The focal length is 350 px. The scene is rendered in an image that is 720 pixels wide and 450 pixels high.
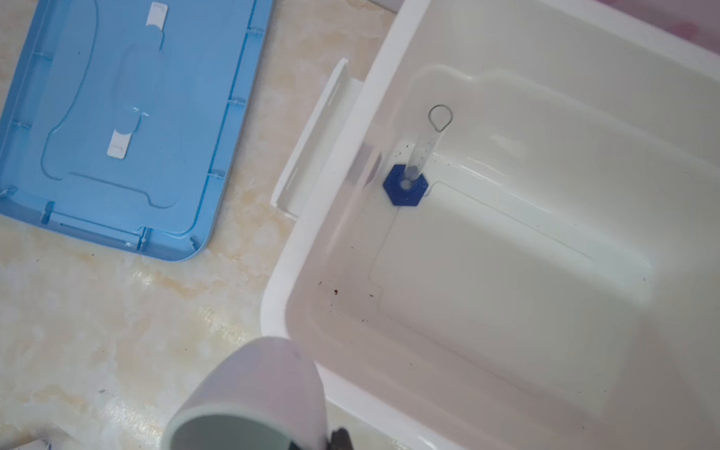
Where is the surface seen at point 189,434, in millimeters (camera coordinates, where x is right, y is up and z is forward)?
(-47, -54, 85)

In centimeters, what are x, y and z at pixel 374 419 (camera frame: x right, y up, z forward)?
(0.6, -9.0, 16.4)

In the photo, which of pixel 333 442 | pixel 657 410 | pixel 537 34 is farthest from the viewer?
pixel 657 410

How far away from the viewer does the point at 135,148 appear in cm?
34.1

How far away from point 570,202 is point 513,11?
193mm

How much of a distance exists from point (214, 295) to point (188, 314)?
31 millimetres

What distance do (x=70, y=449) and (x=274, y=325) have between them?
0.315 metres

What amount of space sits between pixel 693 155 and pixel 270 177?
1.047 feet

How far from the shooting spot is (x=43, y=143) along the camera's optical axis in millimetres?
331

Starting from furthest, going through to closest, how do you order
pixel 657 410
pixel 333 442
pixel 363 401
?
pixel 657 410 → pixel 363 401 → pixel 333 442

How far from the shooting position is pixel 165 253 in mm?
324

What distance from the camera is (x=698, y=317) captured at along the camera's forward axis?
12.29 inches

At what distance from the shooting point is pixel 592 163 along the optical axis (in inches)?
11.58

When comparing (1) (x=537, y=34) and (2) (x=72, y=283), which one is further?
(2) (x=72, y=283)

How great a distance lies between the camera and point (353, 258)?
34.4 centimetres

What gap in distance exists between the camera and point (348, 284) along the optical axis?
1.116ft

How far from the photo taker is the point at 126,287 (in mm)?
322

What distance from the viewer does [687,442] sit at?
270 millimetres

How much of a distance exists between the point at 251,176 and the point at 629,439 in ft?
1.323

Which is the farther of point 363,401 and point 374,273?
point 374,273

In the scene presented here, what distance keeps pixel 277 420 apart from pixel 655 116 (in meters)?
0.277

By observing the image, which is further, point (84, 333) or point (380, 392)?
point (84, 333)

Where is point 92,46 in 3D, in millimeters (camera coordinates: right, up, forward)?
(-289, 180, 353)
